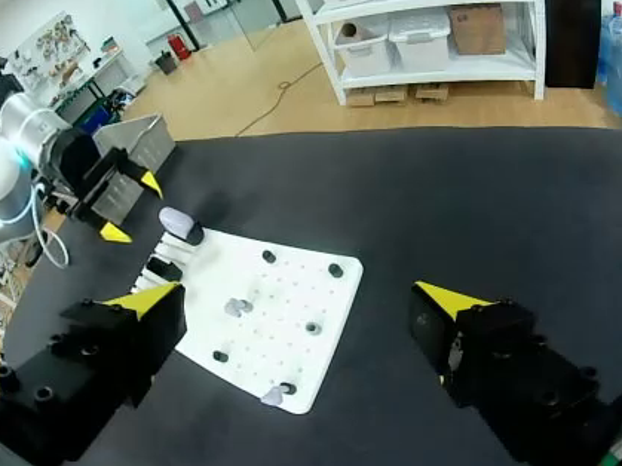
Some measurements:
The surface at 524,235 lies at a distance from the surface at 112,17 of about 532.1 cm.
Of the surface at 300,257 and the surface at 273,419, the more distant from the viewpoint is the surface at 300,257.
The camera depth at the surface at 475,101 is 136.8 cm.
Judging by eye, the surface at 324,395 is 24.9 cm from the camera.
Between the surface at 300,257 and the surface at 273,419, the distance is 16.9 cm.
Judging by eye, the surface at 270,293 is 32.1 cm from the camera.
The real-world distance between the surface at 270,293 and the surface at 475,101 is approximately 155.9 cm.
When the surface at 112,17 and the surface at 524,235 are compared by camera distance, the farther is the surface at 112,17.
